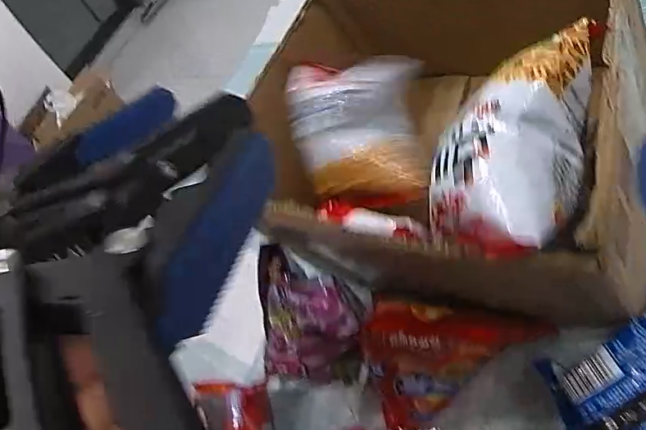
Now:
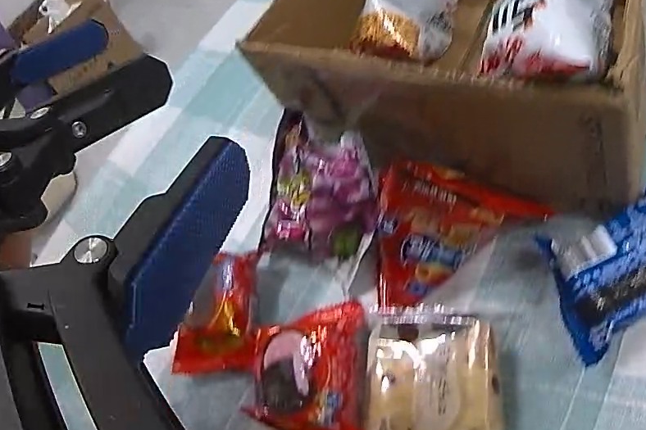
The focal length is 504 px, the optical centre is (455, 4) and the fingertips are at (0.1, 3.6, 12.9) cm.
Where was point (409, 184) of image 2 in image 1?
[386, 337]
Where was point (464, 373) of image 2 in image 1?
out of view
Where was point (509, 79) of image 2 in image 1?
[463, 246]
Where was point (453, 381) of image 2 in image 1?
out of view
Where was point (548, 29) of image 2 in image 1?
[493, 192]
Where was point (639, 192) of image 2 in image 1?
[642, 306]
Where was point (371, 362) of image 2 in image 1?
out of view
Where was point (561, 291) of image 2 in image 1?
[566, 420]
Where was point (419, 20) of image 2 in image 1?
[379, 133]
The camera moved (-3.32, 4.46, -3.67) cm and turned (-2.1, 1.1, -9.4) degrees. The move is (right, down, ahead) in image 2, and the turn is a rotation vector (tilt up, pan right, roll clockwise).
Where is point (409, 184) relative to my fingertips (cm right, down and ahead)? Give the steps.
Same point in image 1: (386, 337)
Lens distortion: too large to triangulate
Depth by eye: about 21.5 cm
Right of the camera: about -2.0 cm
Down from the camera: about 8.1 cm
From the fingertips = (right, down, depth) - fingertips = (-2.0, 8.1, 21.5) - (0.1, 3.6, 12.9) = (-2.1, 4.5, 8.6) cm
Is that point where the fingertips would close? no
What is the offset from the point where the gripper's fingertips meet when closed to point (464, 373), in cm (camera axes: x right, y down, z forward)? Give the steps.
Same point in image 1: out of view, so can't triangulate
Depth by eye: about 18.4 cm
Right of the camera: about 0.4 cm
Down from the camera: about 16.8 cm
From the fingertips = (right, down, depth) - fingertips = (0.4, 16.8, 18.4) - (0.1, 3.6, 12.9) = (0.3, 13.2, 5.5) cm
Is that point where the fingertips would close? no
